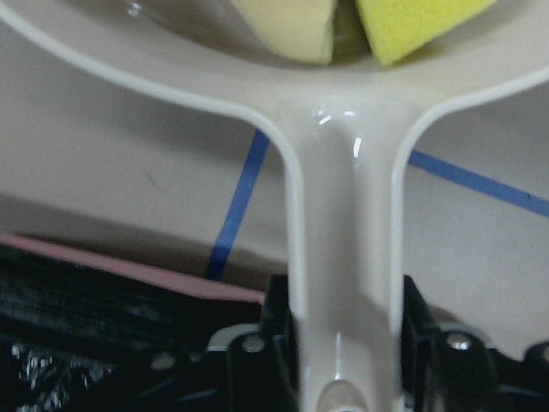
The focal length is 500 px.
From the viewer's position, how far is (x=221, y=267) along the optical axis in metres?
0.294

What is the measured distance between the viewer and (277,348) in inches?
4.24

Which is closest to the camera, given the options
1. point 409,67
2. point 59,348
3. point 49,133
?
point 409,67

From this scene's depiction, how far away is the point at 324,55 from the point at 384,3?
27 mm

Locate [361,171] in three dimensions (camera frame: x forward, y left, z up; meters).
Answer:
(0.140, -0.025, 0.010)

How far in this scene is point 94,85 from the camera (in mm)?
274

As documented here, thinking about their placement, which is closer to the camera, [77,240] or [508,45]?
[508,45]

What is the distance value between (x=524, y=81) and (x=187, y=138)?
0.621 ft

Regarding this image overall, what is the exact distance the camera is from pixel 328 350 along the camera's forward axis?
0.141 m

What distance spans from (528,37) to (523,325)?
225 mm

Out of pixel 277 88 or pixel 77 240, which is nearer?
pixel 277 88

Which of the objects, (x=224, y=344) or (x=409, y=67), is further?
(x=409, y=67)

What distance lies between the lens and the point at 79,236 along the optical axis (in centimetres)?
28.9

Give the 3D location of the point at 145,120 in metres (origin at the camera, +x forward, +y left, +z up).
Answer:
(0.277, 0.071, 0.047)

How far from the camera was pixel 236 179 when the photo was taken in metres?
0.284

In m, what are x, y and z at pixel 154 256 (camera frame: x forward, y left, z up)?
(0.292, 0.069, -0.029)

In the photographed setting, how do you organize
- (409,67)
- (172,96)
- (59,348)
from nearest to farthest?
(172,96) → (409,67) → (59,348)

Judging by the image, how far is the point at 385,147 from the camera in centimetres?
13.8

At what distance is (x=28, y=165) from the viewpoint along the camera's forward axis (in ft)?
0.923

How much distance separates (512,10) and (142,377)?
0.157 m

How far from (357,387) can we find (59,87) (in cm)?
22.6

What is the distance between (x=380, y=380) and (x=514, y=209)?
0.203 m

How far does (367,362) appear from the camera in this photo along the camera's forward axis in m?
0.139
